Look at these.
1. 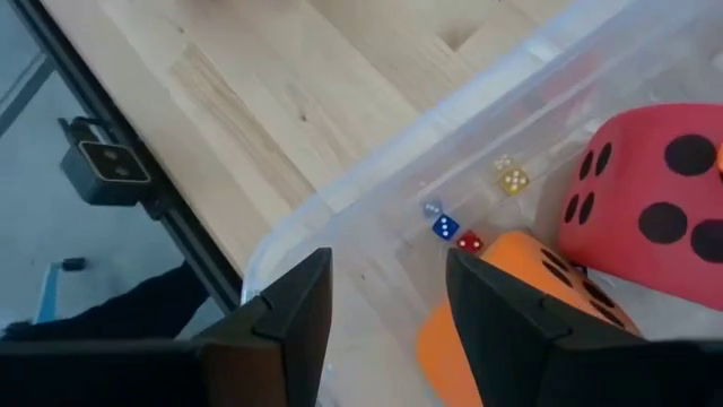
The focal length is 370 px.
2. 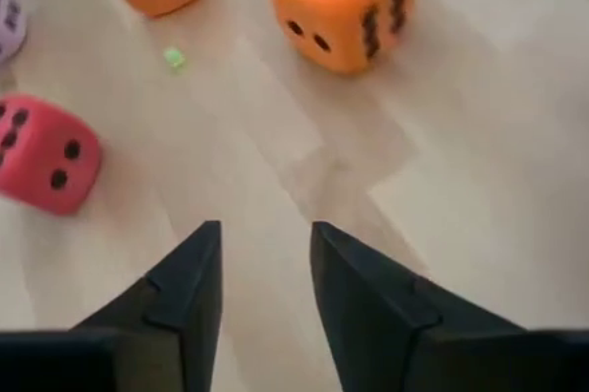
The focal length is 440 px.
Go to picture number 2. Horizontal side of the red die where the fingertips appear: right
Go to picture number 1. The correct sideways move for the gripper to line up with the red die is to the right.
